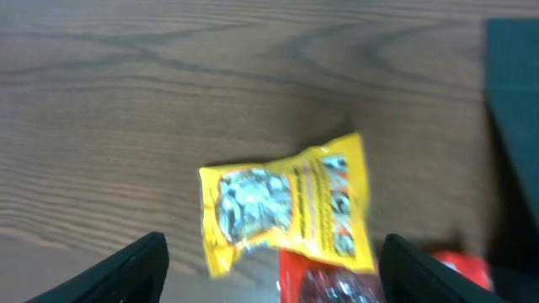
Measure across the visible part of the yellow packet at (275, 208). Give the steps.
Physical size ≈ 14.9 cm
Endpoints: (203, 214), (368, 202)
Size in pixels = √((368 - 203)² + (214 - 202)²) = 165 px
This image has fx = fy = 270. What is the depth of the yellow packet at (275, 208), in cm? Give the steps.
Depth = focal length · physical size / size in pixels = 270 · 14.9 / 165 = 24.4 cm
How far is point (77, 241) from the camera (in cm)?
31.0
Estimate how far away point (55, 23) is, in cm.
39.9
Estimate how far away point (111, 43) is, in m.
0.370
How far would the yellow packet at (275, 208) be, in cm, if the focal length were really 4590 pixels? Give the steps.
Depth = focal length · physical size / size in pixels = 4590 · 14.9 / 165 = 414.5 cm
